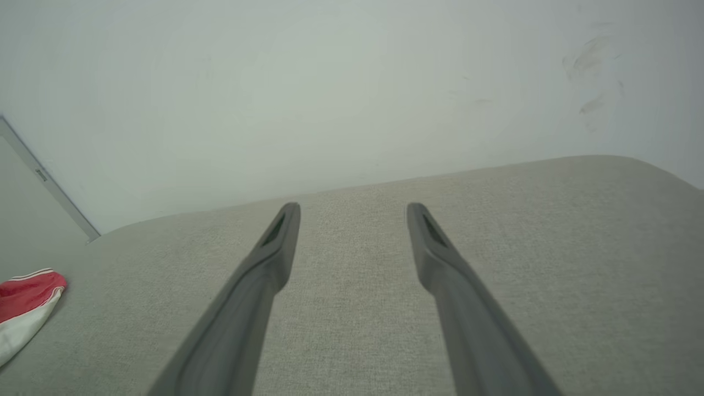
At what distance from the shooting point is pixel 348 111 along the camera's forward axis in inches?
22.96

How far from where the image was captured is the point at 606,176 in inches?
14.01

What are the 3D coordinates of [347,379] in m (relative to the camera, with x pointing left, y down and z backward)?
(0.003, 0.146, -0.210)

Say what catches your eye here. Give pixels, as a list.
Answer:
- garment (25, 299)

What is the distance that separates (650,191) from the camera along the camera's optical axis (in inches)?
12.19

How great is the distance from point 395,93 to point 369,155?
14.7 centimetres

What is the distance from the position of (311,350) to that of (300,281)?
0.083 meters

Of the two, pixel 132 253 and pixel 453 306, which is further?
pixel 132 253

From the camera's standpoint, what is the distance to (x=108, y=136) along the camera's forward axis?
27.62 inches

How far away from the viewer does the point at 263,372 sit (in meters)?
0.229

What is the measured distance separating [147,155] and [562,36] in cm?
97.8

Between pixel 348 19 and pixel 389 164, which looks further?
pixel 389 164

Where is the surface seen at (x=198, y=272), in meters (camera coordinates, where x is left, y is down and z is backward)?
(0.210, 0.108, -0.367)

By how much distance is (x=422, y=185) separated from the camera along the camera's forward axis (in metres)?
0.436

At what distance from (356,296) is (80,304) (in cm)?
41.6

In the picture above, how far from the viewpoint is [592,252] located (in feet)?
0.829

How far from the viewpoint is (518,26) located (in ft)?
1.527
